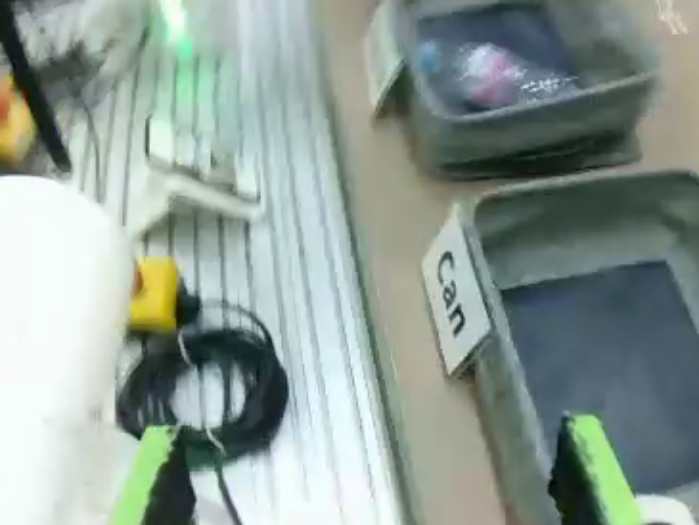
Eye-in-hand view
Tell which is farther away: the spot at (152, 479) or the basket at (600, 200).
The basket at (600, 200).
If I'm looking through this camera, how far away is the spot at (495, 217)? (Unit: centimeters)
53.2 centimeters.
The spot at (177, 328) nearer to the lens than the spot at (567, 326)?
No.
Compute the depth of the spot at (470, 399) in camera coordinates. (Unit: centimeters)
51.7 centimeters.
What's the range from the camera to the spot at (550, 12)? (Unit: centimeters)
76.3 centimeters.
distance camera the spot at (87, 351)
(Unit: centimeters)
28.8 centimeters.
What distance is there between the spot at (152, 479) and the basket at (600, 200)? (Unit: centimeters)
50.1 centimeters.
